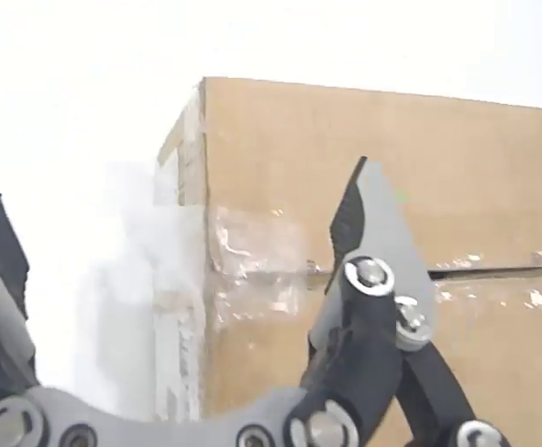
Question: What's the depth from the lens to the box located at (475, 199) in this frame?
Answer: about 314 millimetres

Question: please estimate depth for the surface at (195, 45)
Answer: about 416 millimetres

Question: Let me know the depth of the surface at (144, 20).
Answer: about 391 millimetres

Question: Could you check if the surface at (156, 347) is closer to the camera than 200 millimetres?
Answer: no

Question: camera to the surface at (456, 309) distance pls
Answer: about 297 millimetres

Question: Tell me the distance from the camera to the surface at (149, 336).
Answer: about 355 millimetres

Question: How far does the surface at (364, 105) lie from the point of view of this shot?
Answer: about 285 millimetres

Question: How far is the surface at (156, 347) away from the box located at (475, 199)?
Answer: about 260 millimetres

